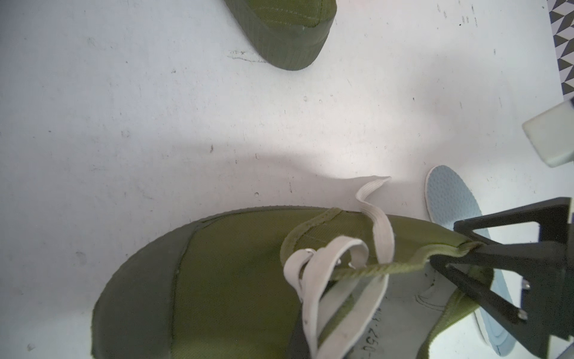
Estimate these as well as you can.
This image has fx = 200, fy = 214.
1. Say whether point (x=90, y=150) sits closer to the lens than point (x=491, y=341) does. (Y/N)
Y.
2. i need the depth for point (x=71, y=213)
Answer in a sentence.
The depth is 126 millimetres.
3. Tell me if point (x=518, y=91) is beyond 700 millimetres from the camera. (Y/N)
N.
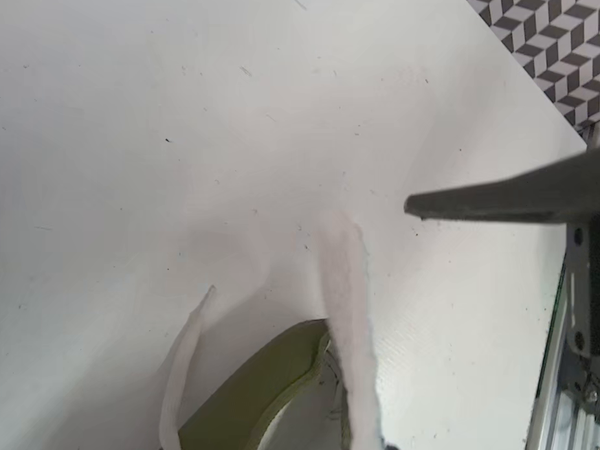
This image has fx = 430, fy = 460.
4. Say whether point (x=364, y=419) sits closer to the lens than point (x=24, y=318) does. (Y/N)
Y.
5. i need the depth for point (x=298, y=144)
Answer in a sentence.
The depth is 361 millimetres.
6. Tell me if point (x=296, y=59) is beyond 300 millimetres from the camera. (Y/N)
Y.
